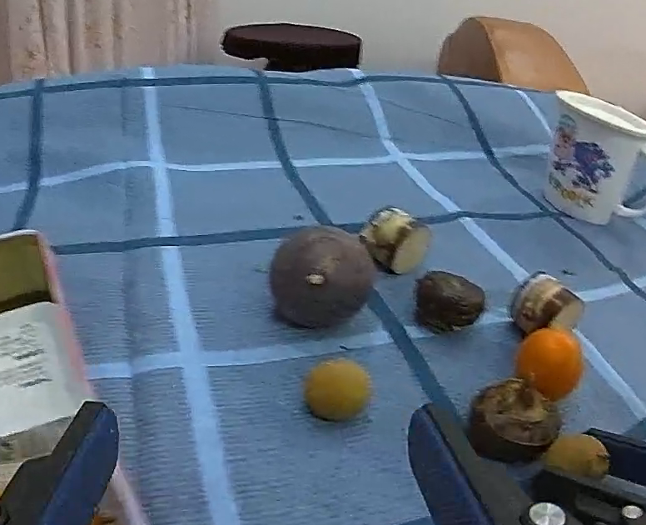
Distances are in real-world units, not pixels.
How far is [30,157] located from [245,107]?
0.19 metres

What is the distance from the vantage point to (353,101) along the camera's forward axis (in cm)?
47.3

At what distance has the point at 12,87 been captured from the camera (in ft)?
1.27

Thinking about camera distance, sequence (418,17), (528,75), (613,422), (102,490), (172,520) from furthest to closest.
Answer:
(418,17), (528,75), (613,422), (172,520), (102,490)

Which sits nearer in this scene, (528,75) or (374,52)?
(528,75)

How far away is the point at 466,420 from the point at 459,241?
15.6cm

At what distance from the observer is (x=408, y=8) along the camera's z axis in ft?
7.64

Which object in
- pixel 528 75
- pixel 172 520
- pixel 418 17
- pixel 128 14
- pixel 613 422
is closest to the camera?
pixel 172 520

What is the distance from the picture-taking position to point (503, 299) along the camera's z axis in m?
0.29

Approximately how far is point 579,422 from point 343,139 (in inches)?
12.52

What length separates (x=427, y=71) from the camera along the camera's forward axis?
2.48m

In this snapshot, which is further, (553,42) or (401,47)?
(401,47)

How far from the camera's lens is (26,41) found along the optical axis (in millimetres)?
1144

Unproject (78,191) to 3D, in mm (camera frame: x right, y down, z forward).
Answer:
(-180, -54, 347)

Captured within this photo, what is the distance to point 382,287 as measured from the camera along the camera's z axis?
293 mm

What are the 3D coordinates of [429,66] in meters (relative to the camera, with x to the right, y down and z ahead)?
(0.562, -0.998, 2.458)

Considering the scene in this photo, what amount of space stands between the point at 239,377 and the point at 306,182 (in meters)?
0.21

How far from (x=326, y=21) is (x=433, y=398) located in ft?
8.37

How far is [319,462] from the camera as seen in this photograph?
188 mm

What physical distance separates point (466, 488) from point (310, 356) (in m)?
0.16

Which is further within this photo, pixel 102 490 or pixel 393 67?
pixel 393 67

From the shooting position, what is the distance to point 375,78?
0.49m

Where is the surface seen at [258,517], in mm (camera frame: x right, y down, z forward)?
(-21, 90, 164)
